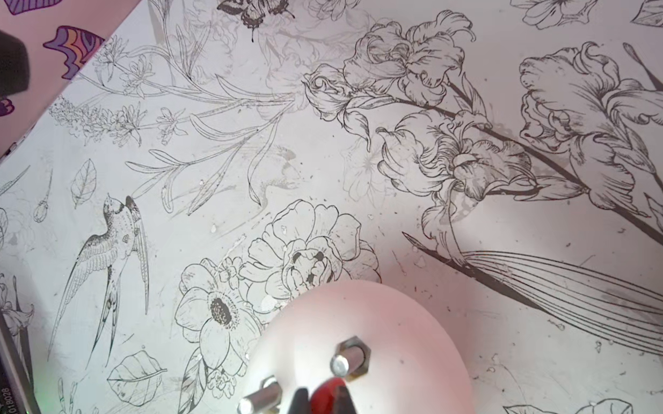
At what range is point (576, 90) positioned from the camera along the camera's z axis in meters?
0.260

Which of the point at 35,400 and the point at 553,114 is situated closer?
the point at 553,114

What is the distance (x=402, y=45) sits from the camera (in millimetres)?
303

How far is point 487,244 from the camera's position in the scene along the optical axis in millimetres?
251

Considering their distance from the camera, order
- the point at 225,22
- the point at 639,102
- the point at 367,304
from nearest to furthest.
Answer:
the point at 367,304
the point at 639,102
the point at 225,22

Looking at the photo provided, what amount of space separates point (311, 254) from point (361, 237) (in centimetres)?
4.0

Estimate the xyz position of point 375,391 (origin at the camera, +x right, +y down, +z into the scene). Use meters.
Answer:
(0.017, 0.067, 0.143)

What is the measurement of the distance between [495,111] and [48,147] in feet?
1.471

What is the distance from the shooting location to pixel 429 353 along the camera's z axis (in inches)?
6.33

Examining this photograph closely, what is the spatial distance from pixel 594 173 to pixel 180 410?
338 millimetres

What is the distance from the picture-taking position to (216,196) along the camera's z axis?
1.036ft

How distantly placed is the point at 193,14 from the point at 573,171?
1.219ft

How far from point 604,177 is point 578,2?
0.126 m

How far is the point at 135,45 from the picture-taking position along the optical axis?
1.273 ft

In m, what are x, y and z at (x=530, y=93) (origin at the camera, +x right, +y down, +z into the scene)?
(0.143, -0.077, 0.267)

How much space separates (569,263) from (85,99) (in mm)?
472

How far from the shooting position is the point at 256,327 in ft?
0.917

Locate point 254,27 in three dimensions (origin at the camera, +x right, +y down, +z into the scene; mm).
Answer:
(-76, -163, 349)

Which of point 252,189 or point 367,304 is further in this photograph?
point 252,189

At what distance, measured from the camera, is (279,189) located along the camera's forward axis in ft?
0.989

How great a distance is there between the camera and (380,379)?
146mm

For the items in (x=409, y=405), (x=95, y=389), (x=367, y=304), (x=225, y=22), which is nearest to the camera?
(x=409, y=405)
